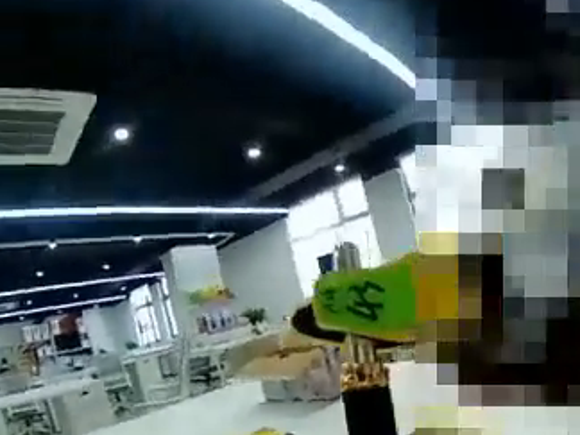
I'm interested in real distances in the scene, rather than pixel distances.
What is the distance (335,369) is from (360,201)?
5.131 m

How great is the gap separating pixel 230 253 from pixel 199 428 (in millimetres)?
6217

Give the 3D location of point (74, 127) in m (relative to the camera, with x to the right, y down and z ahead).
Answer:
(-1.573, -0.668, 2.365)

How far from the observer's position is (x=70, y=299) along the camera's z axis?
20.638 feet

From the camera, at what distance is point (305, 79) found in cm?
336.9

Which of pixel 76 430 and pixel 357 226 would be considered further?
pixel 357 226

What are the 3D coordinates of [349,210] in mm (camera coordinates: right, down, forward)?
(944, -115, 5941)

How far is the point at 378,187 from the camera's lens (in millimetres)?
5604

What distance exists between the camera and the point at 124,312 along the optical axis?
596.3 centimetres

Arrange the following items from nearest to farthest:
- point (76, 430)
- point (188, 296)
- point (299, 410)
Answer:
point (299, 410) → point (76, 430) → point (188, 296)

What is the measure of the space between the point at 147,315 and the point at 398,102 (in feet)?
16.124

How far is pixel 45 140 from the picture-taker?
2340mm

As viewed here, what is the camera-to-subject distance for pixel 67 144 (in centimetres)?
249.6

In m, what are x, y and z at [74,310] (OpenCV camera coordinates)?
(-4.182, 1.622, 6.225)

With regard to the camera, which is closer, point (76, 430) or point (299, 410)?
point (299, 410)

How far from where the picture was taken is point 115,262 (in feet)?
20.828

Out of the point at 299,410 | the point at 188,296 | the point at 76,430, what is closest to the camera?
the point at 299,410

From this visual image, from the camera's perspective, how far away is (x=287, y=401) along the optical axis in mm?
882

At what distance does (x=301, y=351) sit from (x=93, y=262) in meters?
6.580

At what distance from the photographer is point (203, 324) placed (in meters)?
4.748

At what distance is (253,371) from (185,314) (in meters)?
4.306

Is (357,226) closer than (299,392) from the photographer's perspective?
No

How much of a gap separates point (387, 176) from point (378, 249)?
1114mm
